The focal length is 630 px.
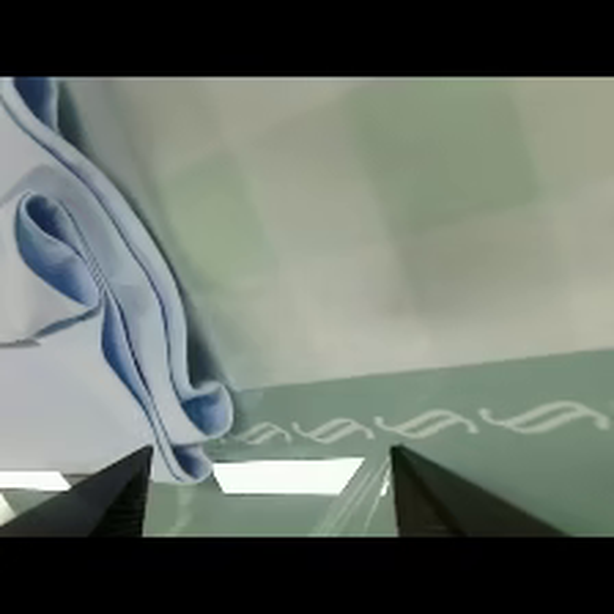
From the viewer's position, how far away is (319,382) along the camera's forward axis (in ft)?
0.724

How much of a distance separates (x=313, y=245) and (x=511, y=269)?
0.059m

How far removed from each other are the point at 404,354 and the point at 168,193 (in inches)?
3.82

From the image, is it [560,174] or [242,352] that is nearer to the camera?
[560,174]

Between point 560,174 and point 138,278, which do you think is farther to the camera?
point 138,278

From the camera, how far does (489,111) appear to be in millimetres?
151

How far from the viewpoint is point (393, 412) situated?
0.209m

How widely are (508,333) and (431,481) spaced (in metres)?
0.047

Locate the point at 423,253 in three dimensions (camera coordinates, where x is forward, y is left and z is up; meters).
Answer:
(0.177, -0.044, 0.025)

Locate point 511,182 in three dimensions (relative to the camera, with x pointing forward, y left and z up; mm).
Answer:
(156, -61, 39)

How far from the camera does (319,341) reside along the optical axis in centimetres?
21.2

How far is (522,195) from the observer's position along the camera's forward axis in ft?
0.512

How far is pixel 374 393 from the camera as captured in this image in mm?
210

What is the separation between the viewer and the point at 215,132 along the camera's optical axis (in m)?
0.195

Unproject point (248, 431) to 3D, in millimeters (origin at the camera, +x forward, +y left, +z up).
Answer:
(255, 7, -37)

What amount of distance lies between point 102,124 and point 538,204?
0.145 meters

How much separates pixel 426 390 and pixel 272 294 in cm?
5.9

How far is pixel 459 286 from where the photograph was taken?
0.577ft

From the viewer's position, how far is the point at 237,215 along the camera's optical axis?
205 mm

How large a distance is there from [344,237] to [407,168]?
29 mm

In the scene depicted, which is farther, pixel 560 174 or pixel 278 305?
pixel 278 305
